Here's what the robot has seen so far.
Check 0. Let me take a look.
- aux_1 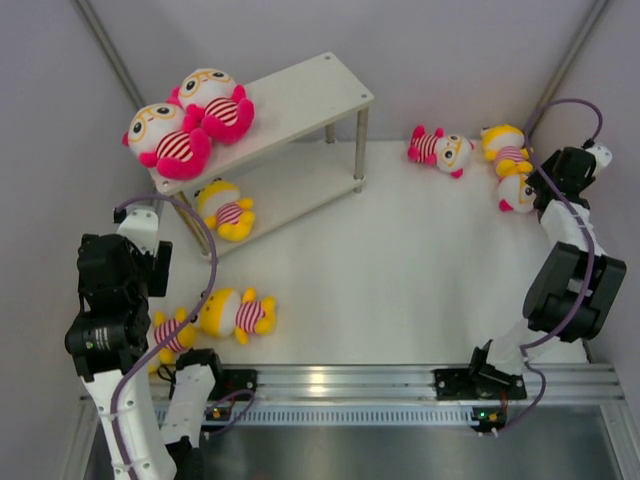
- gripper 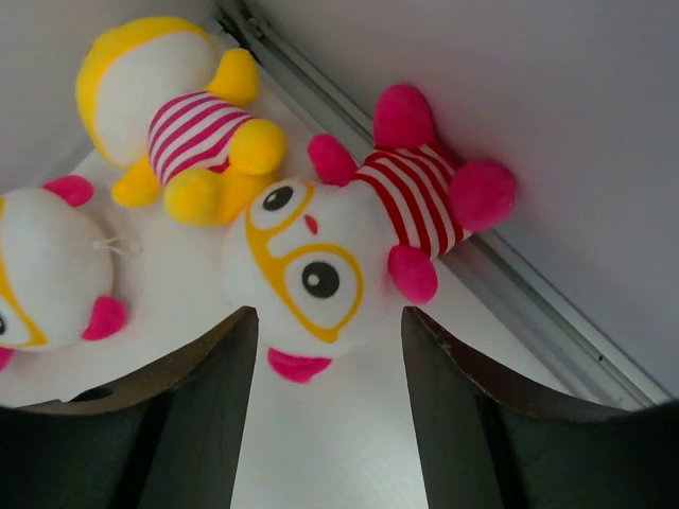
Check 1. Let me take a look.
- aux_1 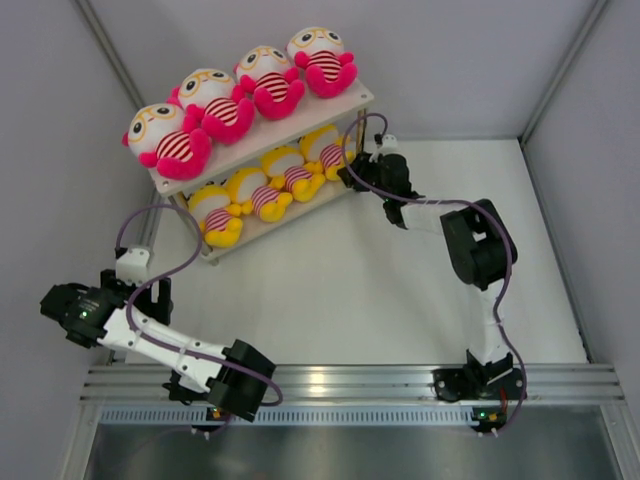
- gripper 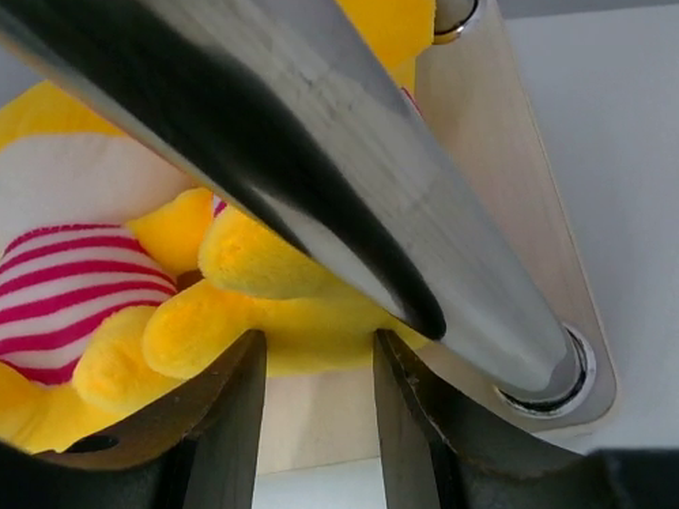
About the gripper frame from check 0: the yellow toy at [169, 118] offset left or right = Left by 111 mm.
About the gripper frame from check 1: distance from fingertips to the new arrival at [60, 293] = 106 mm.
